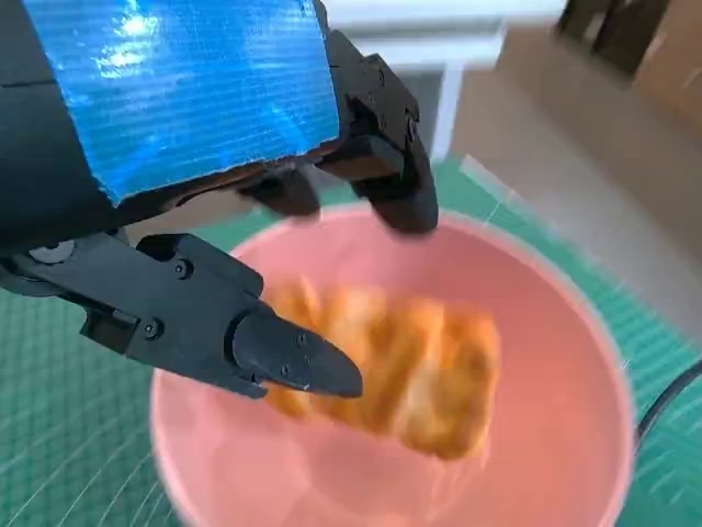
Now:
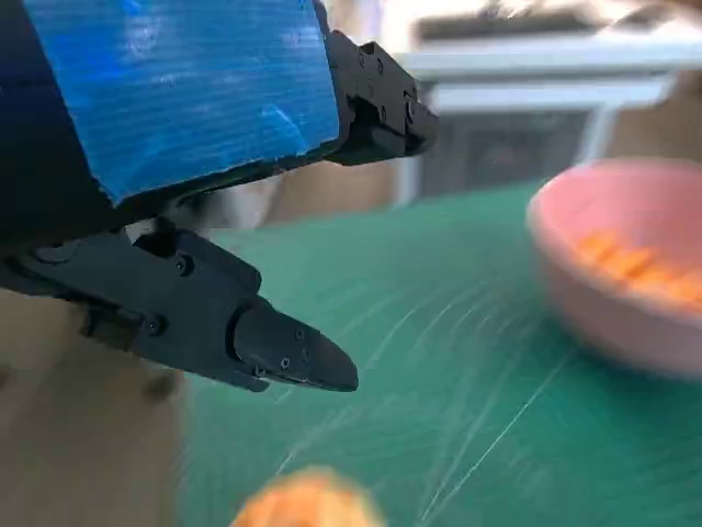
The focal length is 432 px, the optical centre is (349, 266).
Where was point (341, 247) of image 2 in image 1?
[39, 323]
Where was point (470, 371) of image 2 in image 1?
out of view
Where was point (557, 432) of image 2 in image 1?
out of view
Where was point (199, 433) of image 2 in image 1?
out of view
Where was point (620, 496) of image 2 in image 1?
out of view
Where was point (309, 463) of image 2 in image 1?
out of view
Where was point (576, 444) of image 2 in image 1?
out of view
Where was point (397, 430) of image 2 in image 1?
out of view
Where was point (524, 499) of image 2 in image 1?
out of view
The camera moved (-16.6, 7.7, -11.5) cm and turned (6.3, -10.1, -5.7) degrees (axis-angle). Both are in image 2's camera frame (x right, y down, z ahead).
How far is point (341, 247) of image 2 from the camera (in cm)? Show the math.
In image 1: (39, 323)
Lens distortion: small
Without the rotation = (39, 323) rotated by (-6.3, 10.1, 5.7) degrees = (133, 339)
Parallax in x = 133 - 341 = -208 px
Pixels from centre = 133 - 349 = -216 px
Depth = (focal length * move right - pixels from centre * move ahead) / parallax = (432 * (-16.6) - (-216) * (-11.5)) / (-208) = (-7171.2 - 2484) / (-208) = -9655.2 / (-208) = 46.4 cm
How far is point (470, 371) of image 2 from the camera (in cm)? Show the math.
In image 1: out of view, so can't triangulate
Depth by eye ≈ 32.4 cm
